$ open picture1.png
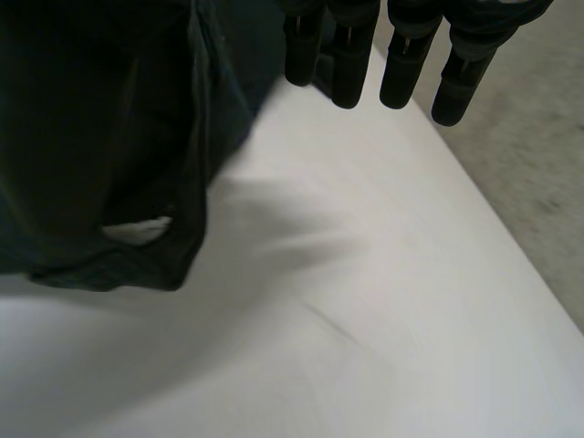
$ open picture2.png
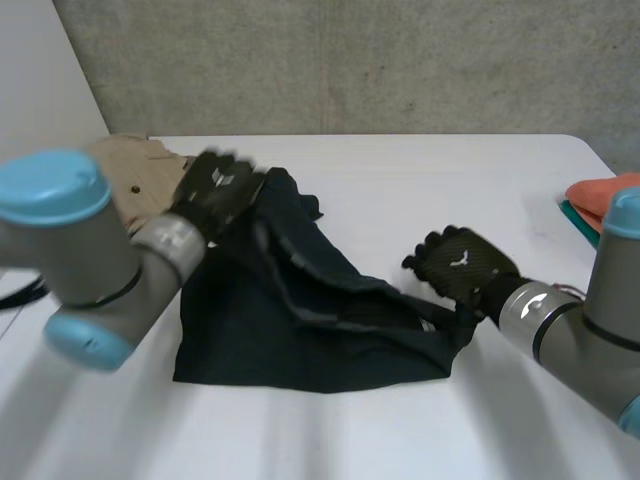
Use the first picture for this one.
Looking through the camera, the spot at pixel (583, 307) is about 53.8cm away.
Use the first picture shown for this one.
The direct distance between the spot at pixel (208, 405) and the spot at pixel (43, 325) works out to 7.6cm.
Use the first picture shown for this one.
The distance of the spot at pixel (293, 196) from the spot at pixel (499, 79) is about 51.7cm.
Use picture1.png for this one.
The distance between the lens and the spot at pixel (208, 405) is 15.9cm.
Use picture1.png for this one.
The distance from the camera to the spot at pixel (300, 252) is 25.1cm.
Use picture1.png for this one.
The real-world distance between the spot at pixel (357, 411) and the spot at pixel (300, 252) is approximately 10.3cm.
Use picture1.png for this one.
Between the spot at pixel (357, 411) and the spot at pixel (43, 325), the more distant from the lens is the spot at pixel (357, 411).
